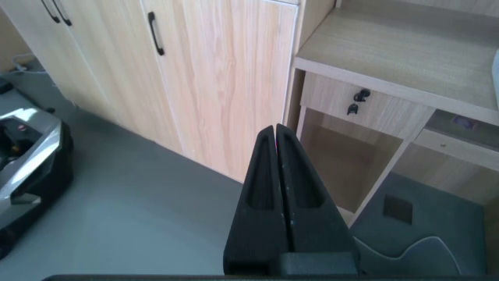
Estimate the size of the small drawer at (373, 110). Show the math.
Actual size ≈ 28.0 cm
Edge pixels: (303, 89), (423, 125)
Size in the image = √((423 − 303)² + (125 − 89)²) = 125 px
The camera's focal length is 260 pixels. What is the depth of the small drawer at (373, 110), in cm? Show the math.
Depth = focal length × actual size ÷ size in the image = 260 × 28.0 ÷ 125 = 58.2 cm
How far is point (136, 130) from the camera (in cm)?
117.5
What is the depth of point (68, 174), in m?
1.070
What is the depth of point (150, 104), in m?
0.980
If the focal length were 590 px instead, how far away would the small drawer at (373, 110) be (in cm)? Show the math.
Depth = focal length × actual size ÷ size in the image = 590 × 28.0 ÷ 125 = 132.2 cm
